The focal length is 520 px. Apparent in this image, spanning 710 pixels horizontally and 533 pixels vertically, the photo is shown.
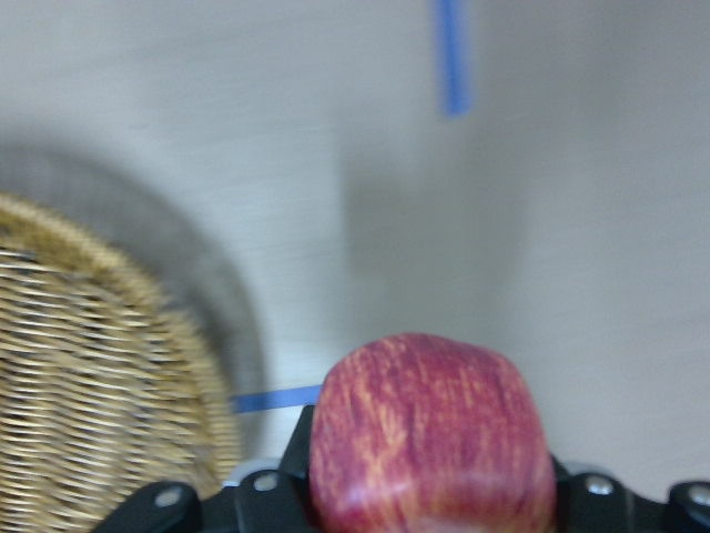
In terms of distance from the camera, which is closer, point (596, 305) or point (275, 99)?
point (275, 99)

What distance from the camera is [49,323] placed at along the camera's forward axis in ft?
0.73

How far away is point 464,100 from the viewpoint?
20.3 cm

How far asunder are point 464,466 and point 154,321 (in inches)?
6.37

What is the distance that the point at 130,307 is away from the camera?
22.2 cm

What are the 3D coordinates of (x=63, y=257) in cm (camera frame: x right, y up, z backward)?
(-12.1, 0.4, -20.8)

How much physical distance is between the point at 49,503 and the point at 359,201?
8.34 inches

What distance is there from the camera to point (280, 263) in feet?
0.73

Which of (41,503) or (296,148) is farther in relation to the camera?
(41,503)

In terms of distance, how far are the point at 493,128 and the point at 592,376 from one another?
12.6 cm

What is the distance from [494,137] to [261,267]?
0.362 ft

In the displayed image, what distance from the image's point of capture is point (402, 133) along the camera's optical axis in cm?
20.6

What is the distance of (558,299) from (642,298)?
0.04 meters

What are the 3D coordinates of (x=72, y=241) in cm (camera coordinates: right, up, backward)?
(-11.4, 1.0, -20.1)

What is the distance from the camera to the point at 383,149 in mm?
208

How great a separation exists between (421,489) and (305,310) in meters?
0.14

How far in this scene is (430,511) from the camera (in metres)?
0.10

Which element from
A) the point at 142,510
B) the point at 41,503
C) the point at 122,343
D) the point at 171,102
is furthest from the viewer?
the point at 41,503

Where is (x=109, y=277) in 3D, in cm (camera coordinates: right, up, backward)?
(-10.6, -0.4, -21.4)

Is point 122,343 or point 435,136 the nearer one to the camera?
point 435,136

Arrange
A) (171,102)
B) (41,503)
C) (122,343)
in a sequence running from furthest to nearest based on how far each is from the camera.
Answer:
1. (41,503)
2. (122,343)
3. (171,102)

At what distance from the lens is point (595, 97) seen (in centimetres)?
20.3

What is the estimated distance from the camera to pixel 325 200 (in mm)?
214
